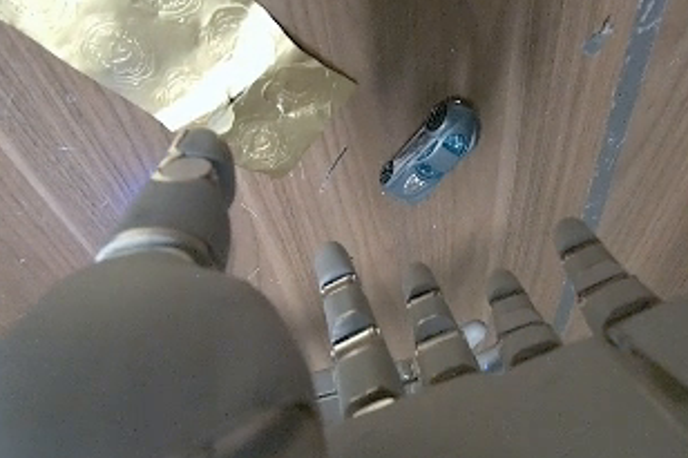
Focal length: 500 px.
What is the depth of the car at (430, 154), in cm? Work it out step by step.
Real size: about 7.3 cm
Edges: (393, 197), (473, 107)
Size in pixels = sqrt((473 - 393)^2 + (197 - 107)^2) = 120 px
Distance from the camera = focal length * real size / size in pixels = 500 * 7.3 / 120 = 30.4 cm
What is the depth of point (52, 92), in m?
0.246
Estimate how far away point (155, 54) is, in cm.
24.3
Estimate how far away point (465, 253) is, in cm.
41.6
